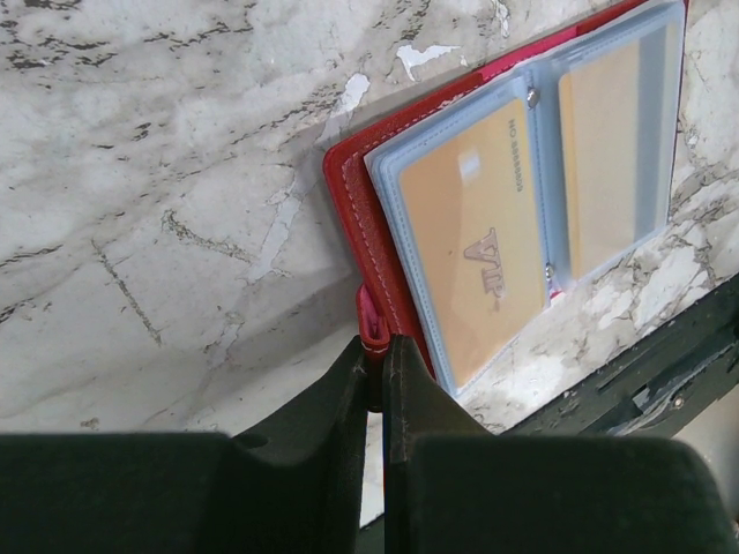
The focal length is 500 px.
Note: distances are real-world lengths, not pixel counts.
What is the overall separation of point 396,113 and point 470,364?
85 mm

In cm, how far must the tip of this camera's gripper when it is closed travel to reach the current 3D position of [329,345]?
2.1

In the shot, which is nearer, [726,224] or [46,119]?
[46,119]

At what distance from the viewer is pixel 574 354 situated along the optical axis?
0.245 metres

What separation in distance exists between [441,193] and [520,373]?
12.3 centimetres

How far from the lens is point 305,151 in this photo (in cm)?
13.4

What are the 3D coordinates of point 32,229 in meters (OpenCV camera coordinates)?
(-0.071, -0.010, 0.111)

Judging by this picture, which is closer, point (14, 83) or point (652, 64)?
point (14, 83)

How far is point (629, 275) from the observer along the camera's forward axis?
9.53 inches

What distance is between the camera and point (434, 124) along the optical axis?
0.434ft

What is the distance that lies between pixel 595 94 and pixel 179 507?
16.9 centimetres

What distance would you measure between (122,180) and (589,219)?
148 mm

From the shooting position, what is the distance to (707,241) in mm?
272

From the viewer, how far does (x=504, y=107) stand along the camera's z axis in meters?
0.139

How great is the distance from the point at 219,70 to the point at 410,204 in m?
0.055

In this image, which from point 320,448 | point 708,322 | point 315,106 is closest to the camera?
point 320,448

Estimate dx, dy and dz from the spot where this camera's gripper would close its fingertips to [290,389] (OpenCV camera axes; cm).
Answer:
(-2.8, 1.6, 1.2)

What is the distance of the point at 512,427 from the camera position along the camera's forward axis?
24.1 centimetres

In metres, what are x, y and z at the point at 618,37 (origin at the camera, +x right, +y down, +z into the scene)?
(0.081, -0.078, 0.157)

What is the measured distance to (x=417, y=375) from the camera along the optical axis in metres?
0.107

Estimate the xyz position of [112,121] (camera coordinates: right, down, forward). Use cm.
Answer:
(-5.4, -3.3, 11.0)

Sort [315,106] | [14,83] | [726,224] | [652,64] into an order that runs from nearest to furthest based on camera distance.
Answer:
1. [14,83]
2. [315,106]
3. [652,64]
4. [726,224]

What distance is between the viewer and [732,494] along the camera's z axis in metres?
0.530

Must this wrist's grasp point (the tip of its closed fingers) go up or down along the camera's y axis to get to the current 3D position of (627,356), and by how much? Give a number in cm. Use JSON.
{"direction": "down", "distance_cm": 2.5}

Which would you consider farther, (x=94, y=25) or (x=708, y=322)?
(x=708, y=322)

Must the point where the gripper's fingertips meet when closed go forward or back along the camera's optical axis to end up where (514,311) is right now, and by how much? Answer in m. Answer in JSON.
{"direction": "forward", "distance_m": 0.021}

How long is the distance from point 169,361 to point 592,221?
0.148 m
